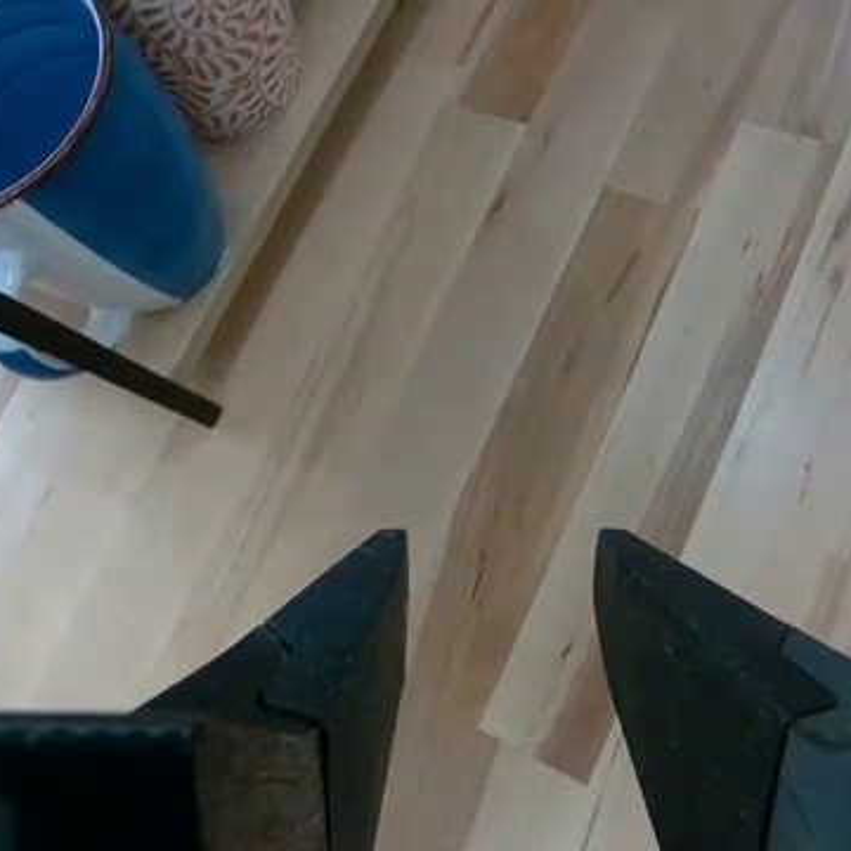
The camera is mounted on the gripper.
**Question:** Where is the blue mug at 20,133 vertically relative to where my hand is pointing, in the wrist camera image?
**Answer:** 63 mm up.

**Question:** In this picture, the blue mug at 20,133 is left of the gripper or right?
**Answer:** Left.

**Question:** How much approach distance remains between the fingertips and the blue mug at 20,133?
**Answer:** Roughly 183 mm.

